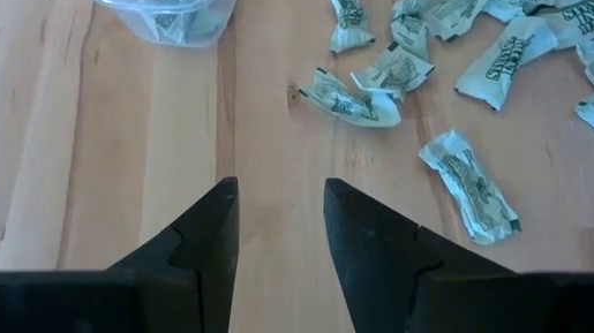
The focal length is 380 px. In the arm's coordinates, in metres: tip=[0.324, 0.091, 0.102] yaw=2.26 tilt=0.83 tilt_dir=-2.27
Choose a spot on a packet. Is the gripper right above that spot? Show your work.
Packet: pixel (490, 218)
Spot straight below the gripper: (304, 248)
Gap right in the picture ≈ 0.090 m
Gap up in the picture ≈ 0.010 m
Picture right, in the arm's axes = (cos(yaw), sin(yaw)) = (cos(2.26), sin(2.26)) = (-0.636, 0.772)
Picture up, in the arm's axes = (-sin(yaw), cos(yaw)) = (-0.772, -0.636)
Move = gap right × picture right + gap up × picture up = 0.090 × (-0.636, 0.772) + 0.010 × (-0.772, -0.636) = (-0.065, 0.063) m
Goal = tip + move = (0.324, 0.091) + (-0.065, 0.063) = (0.259, 0.154) m
Distance to move = √((-0.065)² + 0.063²) = 0.091 m
Lined up (within 0.02 m)? 0.091 ≥ 0.02, so no
